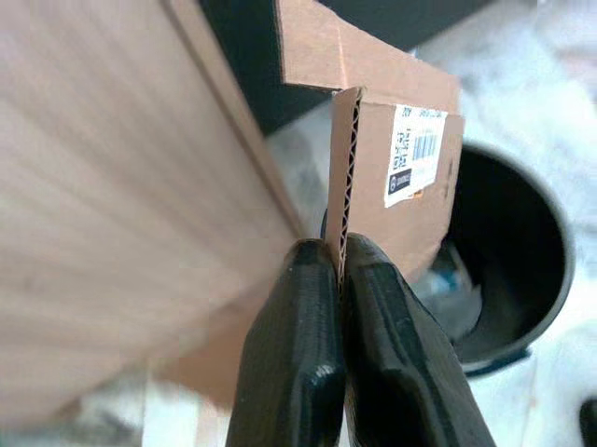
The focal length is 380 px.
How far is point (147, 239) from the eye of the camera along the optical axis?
365 millimetres

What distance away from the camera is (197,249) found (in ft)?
1.413

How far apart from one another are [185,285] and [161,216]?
0.576ft

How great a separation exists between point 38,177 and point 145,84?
9.2cm

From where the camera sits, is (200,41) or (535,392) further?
(535,392)

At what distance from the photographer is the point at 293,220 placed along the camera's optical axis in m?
0.531

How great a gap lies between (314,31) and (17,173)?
0.758 ft

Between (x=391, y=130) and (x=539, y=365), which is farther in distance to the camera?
(x=539, y=365)

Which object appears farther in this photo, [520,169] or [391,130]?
[520,169]

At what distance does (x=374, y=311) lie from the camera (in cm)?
6.4

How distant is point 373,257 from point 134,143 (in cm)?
23.5

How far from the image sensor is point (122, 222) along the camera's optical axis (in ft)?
1.056

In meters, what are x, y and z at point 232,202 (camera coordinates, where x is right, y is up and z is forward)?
(-0.071, 0.021, 0.392)

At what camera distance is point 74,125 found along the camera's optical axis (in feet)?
0.743

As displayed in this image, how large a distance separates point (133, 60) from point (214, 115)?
0.075 metres

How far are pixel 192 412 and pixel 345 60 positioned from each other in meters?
0.758

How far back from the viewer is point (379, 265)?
73 millimetres

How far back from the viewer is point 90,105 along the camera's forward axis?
22.2 cm

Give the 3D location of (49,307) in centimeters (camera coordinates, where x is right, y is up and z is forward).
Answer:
(-24.5, -8.2, 36.8)

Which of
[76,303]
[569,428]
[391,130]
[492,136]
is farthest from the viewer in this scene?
[492,136]

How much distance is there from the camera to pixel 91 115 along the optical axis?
228mm

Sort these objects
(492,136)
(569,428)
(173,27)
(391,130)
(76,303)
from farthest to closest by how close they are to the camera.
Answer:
(492,136) > (569,428) > (76,303) > (173,27) > (391,130)

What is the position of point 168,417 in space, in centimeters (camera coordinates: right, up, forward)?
(-25.1, -36.6, 71.0)
